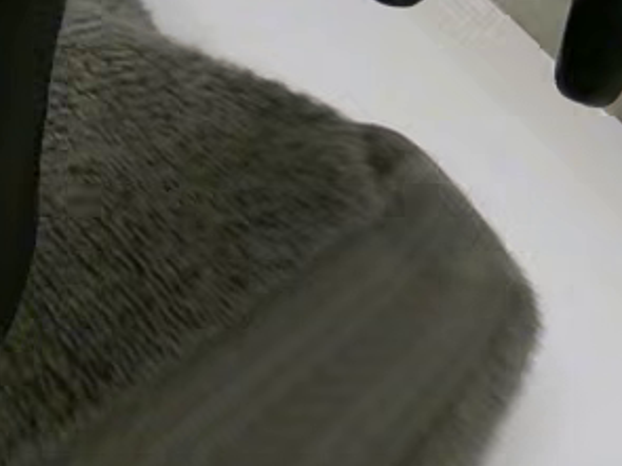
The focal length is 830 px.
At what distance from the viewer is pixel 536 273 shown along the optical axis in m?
0.447

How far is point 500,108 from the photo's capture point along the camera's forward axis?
0.558 m

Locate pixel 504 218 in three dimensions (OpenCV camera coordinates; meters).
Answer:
(0.112, -0.008, 0.473)

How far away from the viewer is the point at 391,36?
56.5 cm

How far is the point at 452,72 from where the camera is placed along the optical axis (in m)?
0.567

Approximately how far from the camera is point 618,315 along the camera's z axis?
44.9 cm

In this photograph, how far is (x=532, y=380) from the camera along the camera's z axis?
1.280 ft

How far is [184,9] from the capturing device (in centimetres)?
49.8

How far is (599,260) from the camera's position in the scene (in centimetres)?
47.8

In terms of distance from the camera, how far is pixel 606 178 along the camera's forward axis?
55.0cm
